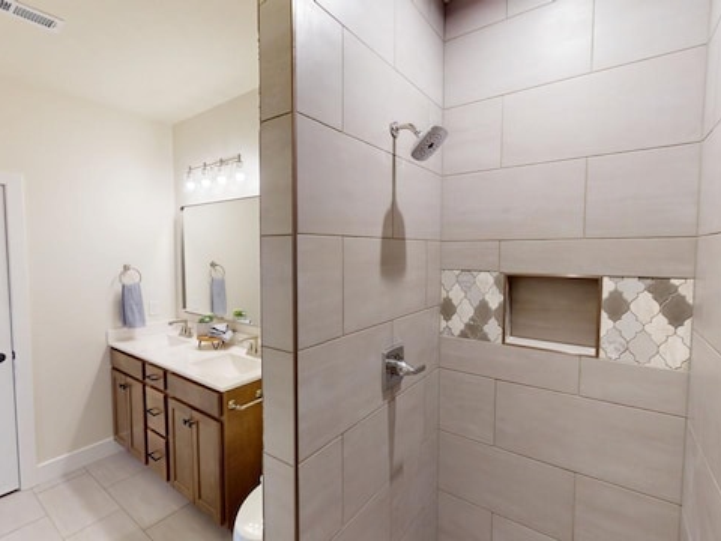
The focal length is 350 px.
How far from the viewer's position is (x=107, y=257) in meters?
2.48

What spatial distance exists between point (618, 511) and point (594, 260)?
0.80m

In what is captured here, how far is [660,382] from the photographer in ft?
3.52

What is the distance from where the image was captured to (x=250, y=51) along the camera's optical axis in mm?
1873

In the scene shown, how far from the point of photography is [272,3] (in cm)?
76

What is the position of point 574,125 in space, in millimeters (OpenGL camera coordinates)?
(690, 470, -1161)

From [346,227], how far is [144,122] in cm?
263

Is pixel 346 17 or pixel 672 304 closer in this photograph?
pixel 346 17

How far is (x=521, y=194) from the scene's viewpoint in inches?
49.1

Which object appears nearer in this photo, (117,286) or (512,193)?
(512,193)

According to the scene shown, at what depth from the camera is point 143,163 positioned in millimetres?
2659

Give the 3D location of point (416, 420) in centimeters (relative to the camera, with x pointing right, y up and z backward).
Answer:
(20, -55, -129)

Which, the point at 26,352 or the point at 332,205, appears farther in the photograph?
the point at 26,352

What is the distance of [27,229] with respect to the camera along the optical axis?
212 cm

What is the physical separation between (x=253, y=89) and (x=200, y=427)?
2.09 metres

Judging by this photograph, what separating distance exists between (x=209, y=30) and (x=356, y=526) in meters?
2.15

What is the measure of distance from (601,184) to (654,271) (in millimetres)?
301

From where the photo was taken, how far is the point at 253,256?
2.35 metres

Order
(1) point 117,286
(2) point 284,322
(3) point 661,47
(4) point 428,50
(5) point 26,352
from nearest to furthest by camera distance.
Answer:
1. (2) point 284,322
2. (3) point 661,47
3. (4) point 428,50
4. (5) point 26,352
5. (1) point 117,286

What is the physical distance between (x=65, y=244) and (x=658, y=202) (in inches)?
124

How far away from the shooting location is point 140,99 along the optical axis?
236 centimetres

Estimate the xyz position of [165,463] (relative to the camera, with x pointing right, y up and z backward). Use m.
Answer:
(-1.20, -1.18, -2.07)

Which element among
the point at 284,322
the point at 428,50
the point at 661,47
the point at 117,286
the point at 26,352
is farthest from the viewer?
the point at 117,286
